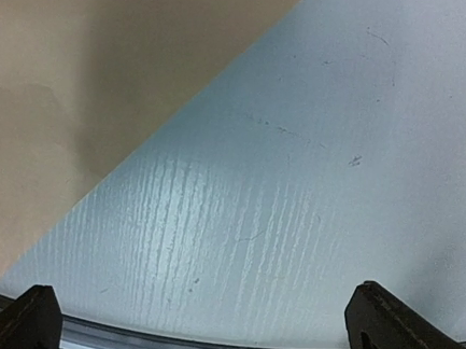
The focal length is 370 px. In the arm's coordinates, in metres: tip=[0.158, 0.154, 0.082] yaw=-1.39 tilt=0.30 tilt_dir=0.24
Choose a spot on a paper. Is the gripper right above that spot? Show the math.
Paper: pixel (54, 3)
Spot straight below the gripper: (210, 194)
Error right in the picture ≈ -0.076 m
Error up in the picture ≈ 0.096 m
Picture right, in the arm's axes = (cos(yaw), sin(yaw)) = (cos(-1.39), sin(-1.39)) = (0.180, -0.984)
Picture up, in the arm's axes = (-sin(yaw), cos(yaw)) = (0.984, 0.180)
Move = error right · picture right + error up · picture up = -0.076 · (0.180, -0.984) + 0.096 · (0.984, 0.180) = (0.081, 0.092) m
New position = tip + move = (0.158, 0.154) + (0.081, 0.092) = (0.239, 0.246) m
Length of the move = √(0.081² + 0.092²) = 0.123 m
Lined up (within 0.02 m)? 0.123 ≥ 0.02, so no
